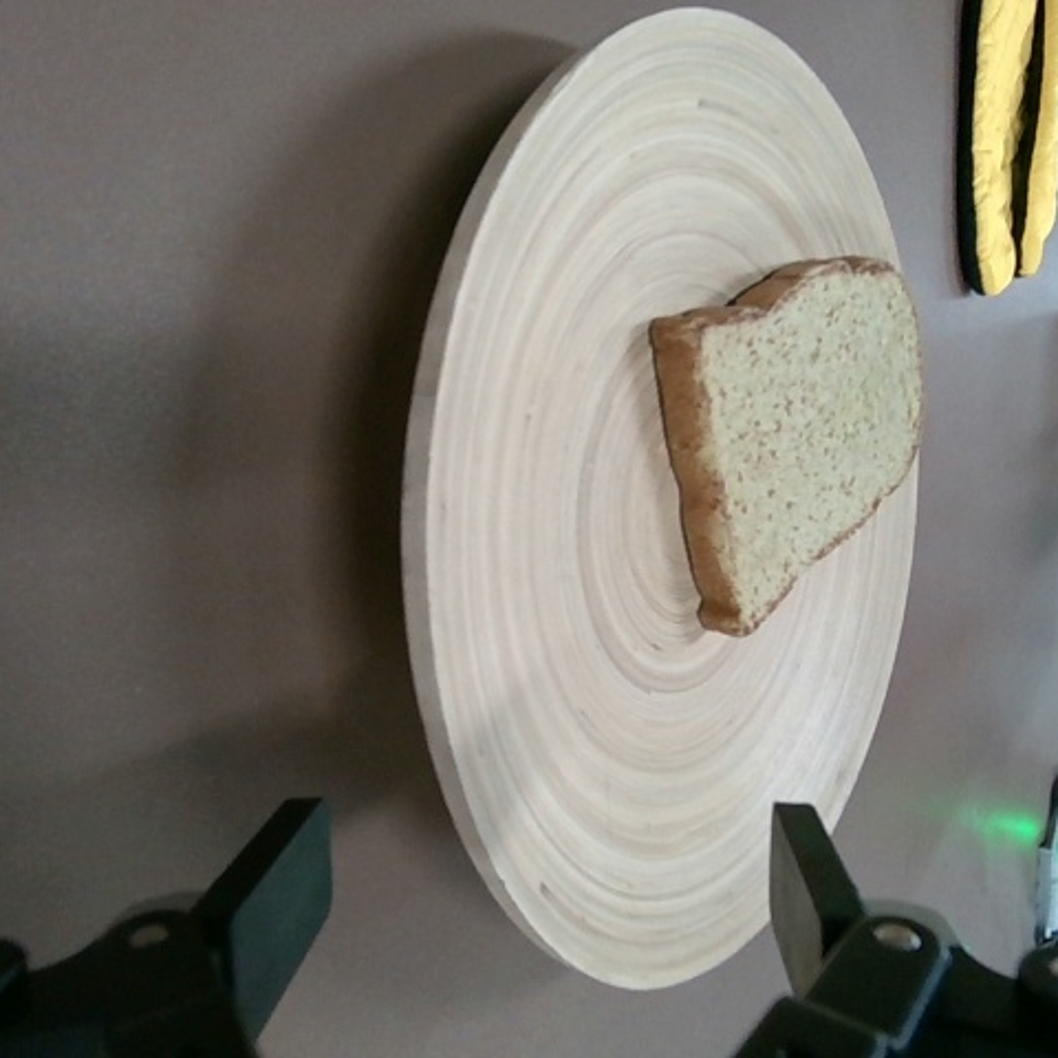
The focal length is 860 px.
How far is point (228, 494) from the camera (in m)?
0.186
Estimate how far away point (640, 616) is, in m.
0.292
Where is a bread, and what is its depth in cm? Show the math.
Pixel: (794, 384)
Opposite edges: (772, 274), (823, 554)
Span in pixels = √((823 − 772)² + (554 − 274)²) = 285 px
True span ≈ 11.2 cm
Depth = focal length × true span ÷ span in pixels = 860 × 11.2 ÷ 285 = 33.8 cm
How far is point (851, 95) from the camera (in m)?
0.432
